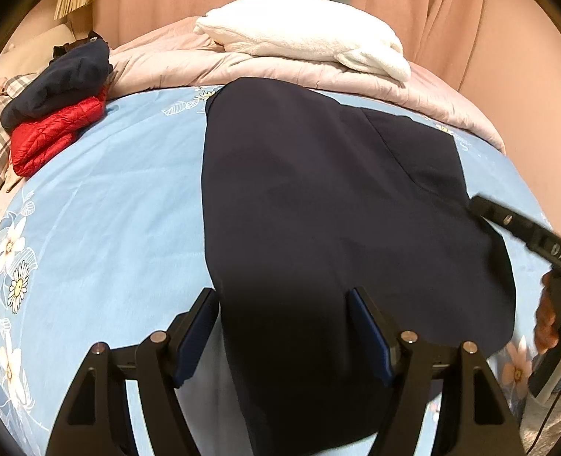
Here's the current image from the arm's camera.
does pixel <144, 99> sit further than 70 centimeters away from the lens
no
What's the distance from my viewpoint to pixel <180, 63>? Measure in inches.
about 15.6 inches
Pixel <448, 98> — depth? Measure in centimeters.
about 50.7 centimeters
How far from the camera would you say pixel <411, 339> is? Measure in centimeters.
about 6.6 centimeters
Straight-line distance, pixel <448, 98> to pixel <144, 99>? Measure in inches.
about 34.5 inches
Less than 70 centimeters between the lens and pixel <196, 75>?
yes
